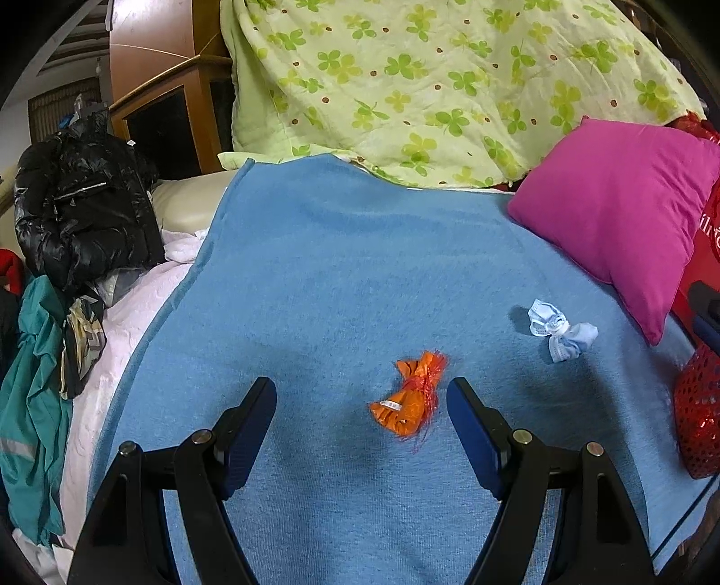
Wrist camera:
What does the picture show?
Two black grippers reach over a bed with a blue blanket holding a small orange bundle and a pale blue one, with a pink cushion, a clover-print cloth and piled clothes around it.
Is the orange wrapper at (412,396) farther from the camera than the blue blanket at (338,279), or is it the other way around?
the blue blanket
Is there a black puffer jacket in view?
Yes, a shiny black puffer jacket is on the left.
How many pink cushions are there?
Just one.
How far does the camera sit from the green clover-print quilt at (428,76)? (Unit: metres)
0.591 m
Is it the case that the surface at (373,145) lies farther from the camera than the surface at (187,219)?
yes
